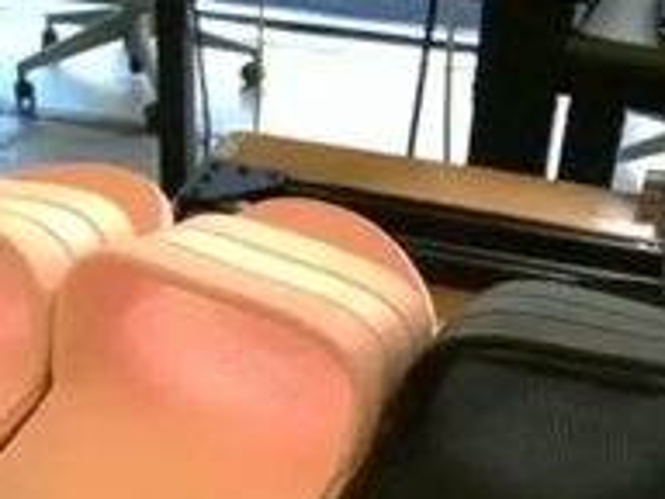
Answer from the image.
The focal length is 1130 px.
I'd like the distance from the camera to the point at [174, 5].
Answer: ~86.4 in.
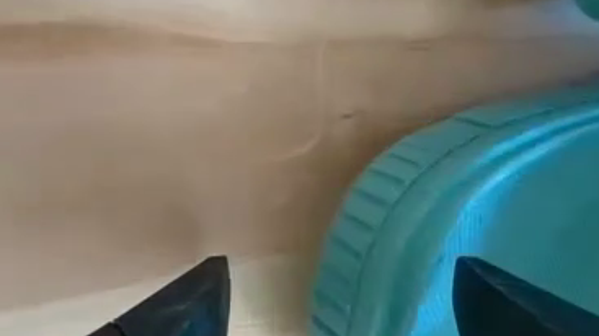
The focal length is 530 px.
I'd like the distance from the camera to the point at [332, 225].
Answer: ~5.1 in.
